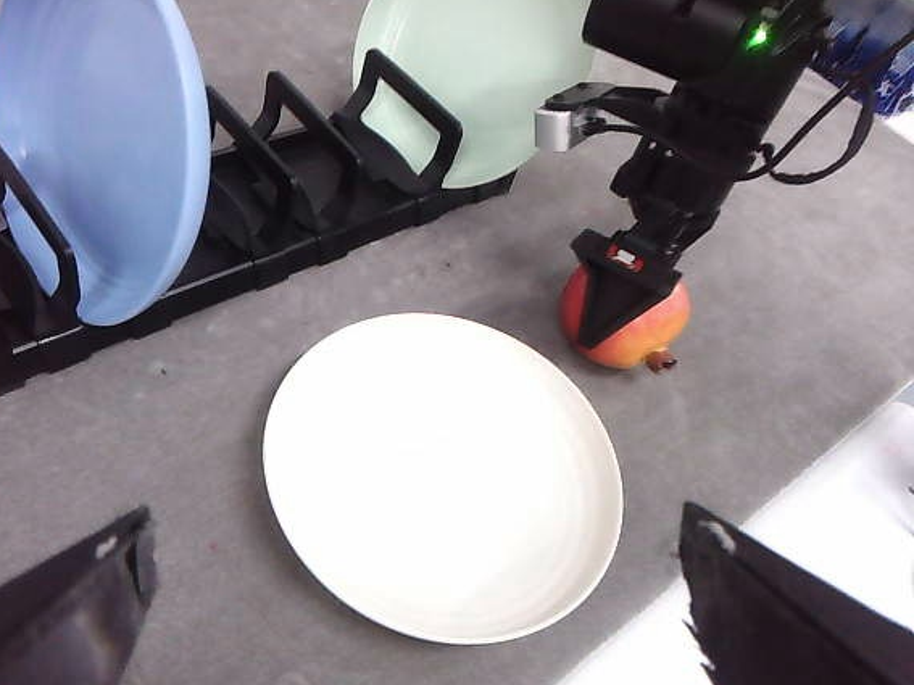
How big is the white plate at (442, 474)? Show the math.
Actual size ≈ 20.5 cm
Edges: (276, 396), (607, 561)
Apparent size = √((607 − 276)² + (561 − 396)²) = 370 px
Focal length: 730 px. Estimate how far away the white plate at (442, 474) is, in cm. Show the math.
Distance = focal length × actual size / apparent size = 730 × 20.5 / 370 = 40.4 cm
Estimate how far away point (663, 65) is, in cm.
37.6
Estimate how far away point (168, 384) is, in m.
0.425
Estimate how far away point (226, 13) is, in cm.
67.5
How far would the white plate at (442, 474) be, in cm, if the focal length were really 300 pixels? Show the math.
Distance = focal length × actual size / apparent size = 300 × 20.5 / 370 = 16.6 cm
